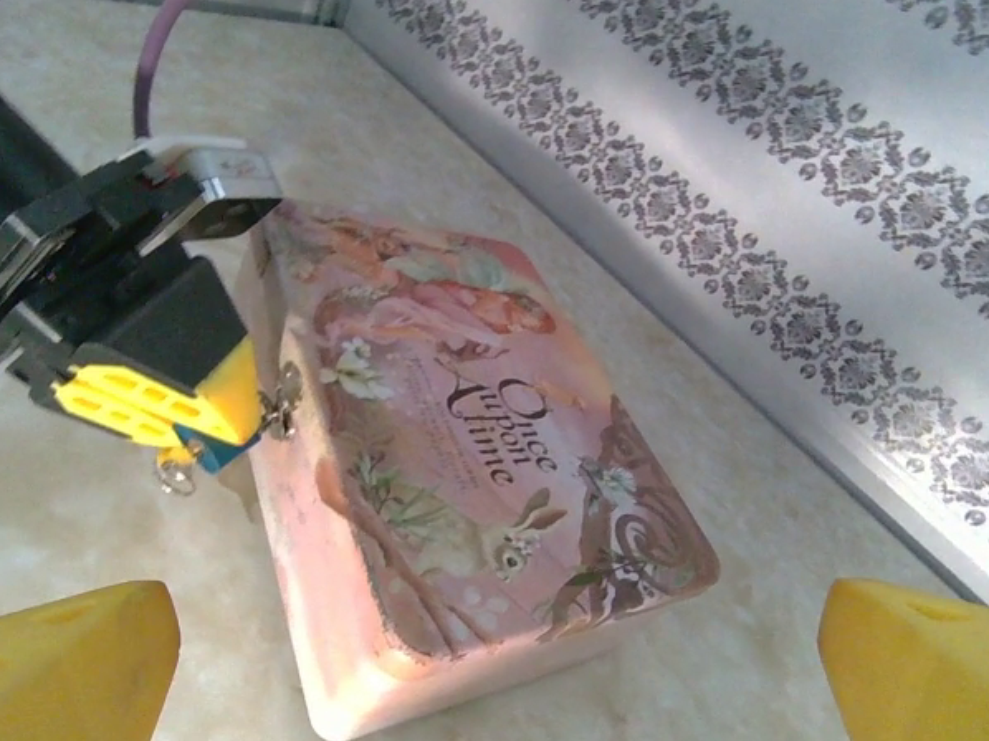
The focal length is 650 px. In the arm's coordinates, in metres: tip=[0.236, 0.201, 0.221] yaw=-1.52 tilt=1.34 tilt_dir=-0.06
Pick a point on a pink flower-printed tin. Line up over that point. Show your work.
Pink flower-printed tin: pixel (475, 518)
Where the gripper would land: below the image
Error right in the image ≈ 0.046 m
Error up in the image ≈ 0.112 m
Image right, in the arm's axes = (cos(yaw), sin(yaw)) = (cos(-1.52), sin(-1.52)) = (0.051, -0.999)
Image up, in the arm's axes = (-sin(yaw), cos(yaw)) = (0.999, 0.051)
Move = error right * image right + error up * image up = 0.046 * (0.051, -0.999) + 0.112 * (0.999, 0.051) = (0.114, -0.040) m
Goal = tip + move = (0.236, 0.201) + (0.114, -0.040) = (0.350, 0.161) m
Distance to move = sqrt(0.114^2 + (-0.040)^2) = 0.121 m
Already lined up (within 0.02 m)? 0.121 >= 0.02, so no
